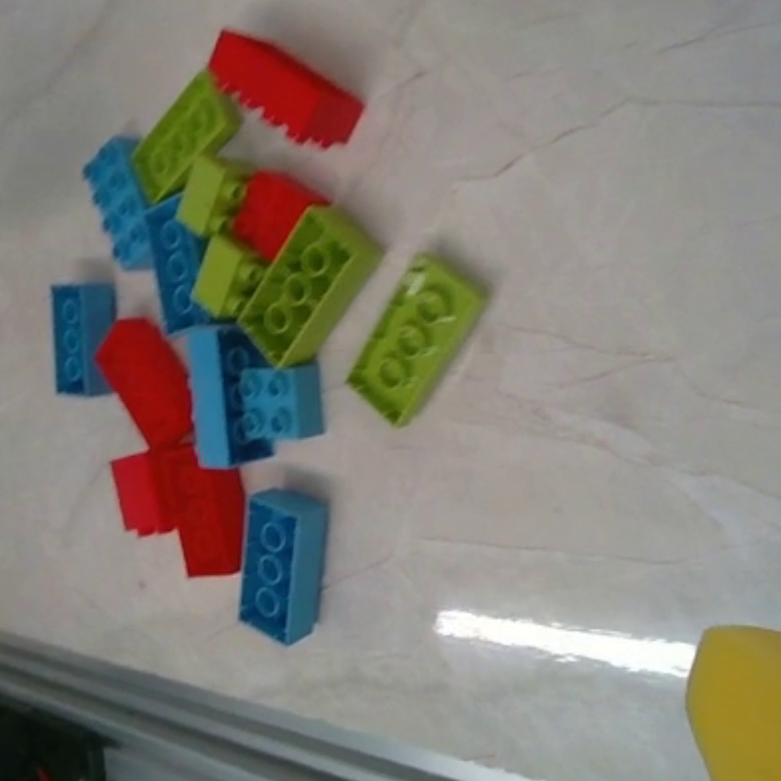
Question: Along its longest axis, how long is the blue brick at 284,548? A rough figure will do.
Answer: 68 millimeters

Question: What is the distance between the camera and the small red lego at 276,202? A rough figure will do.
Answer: 335 millimeters

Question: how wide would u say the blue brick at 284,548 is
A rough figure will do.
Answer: 37 millimeters

